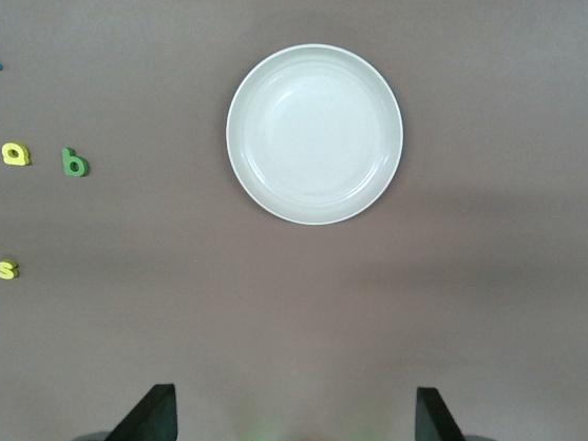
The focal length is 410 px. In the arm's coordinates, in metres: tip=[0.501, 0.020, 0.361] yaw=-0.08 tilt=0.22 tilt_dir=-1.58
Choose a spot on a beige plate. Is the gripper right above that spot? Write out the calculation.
Beige plate: at (315, 134)
Going straight down, the gripper lands at: (310, 200)
Error right in the picture ≈ 0.007 m
Error up in the picture ≈ 0.078 m
Picture right, in the arm's axes = (cos(yaw), sin(yaw)) = (cos(-0.08), sin(-0.08)) = (0.997, -0.080)
Picture up, in the arm's axes = (-sin(yaw), cos(yaw)) = (0.080, 0.997)
Move = error right × picture right + error up × picture up = 0.007 × (0.997, -0.080) + 0.078 × (0.080, 0.997) = (0.013, 0.077) m
Goal = tip + move = (0.501, 0.020) + (0.013, 0.077) = (0.514, 0.097) m
Length of the move = √(0.013² + 0.077²) = 0.078 m
Lined up (within 0.02 m)? 0.078 ≥ 0.02, so no
